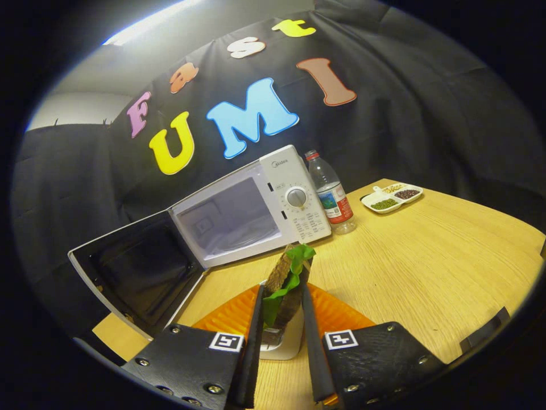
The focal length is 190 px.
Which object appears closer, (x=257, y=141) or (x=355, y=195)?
(x=355, y=195)

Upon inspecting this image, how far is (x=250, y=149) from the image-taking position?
705 mm

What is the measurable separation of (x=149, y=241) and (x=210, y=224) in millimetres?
223

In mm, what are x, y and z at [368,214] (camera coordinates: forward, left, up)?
(425, -238, -25)

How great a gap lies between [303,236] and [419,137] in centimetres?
63.8

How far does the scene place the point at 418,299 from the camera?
0.13m

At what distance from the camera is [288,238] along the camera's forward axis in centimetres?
44.6

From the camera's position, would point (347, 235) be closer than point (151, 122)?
Yes

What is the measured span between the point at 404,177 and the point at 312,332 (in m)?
0.76

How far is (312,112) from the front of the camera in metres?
0.61

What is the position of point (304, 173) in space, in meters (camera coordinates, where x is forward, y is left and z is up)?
(0.369, -0.063, 0.074)

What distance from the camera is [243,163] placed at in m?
0.73

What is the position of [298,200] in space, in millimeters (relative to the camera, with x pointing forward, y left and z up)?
(380, -53, 12)

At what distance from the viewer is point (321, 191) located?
0.39 meters

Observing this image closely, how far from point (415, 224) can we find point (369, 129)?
1.633 ft

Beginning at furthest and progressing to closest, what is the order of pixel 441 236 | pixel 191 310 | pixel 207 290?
1. pixel 207 290
2. pixel 191 310
3. pixel 441 236

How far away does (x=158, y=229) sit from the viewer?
0.41m

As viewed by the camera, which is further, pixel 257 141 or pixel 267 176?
pixel 257 141

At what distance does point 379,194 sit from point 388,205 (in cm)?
9.6

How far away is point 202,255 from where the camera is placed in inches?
20.10

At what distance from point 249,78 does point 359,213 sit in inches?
29.97

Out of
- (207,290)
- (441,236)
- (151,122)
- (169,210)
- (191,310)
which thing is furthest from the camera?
(151,122)

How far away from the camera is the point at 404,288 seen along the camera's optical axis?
16.2 centimetres
